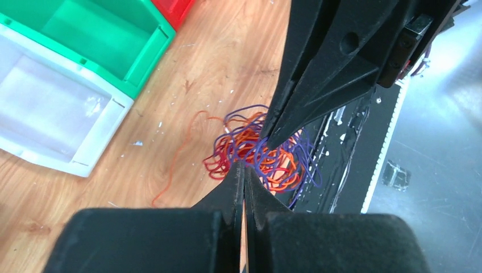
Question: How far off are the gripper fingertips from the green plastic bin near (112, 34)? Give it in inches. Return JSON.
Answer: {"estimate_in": 14.0}

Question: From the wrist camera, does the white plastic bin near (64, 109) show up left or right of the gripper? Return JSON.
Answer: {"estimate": "left"}

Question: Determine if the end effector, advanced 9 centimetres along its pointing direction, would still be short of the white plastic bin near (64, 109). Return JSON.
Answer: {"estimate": true}

